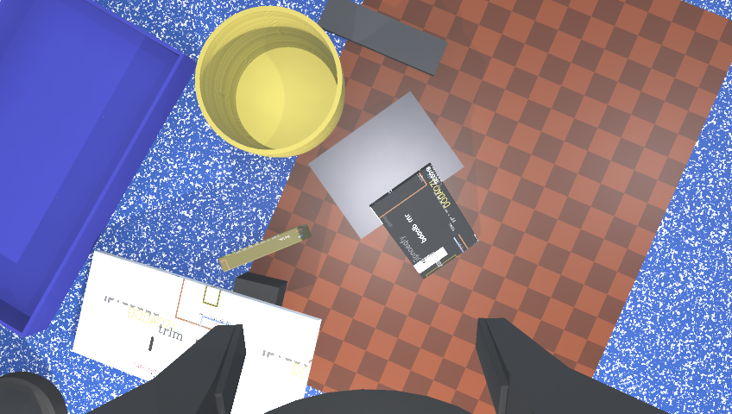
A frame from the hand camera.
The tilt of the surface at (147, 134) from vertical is 0 degrees.
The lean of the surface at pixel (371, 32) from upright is 90 degrees.
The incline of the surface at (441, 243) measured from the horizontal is 33 degrees.
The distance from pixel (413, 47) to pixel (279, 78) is 12.7 centimeters.
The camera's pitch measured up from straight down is 3 degrees.
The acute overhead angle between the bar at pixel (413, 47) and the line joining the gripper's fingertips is 25 degrees.
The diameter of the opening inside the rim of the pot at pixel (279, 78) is 10.9 centimeters.
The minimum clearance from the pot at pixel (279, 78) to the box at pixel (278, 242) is 6.0 centimeters.
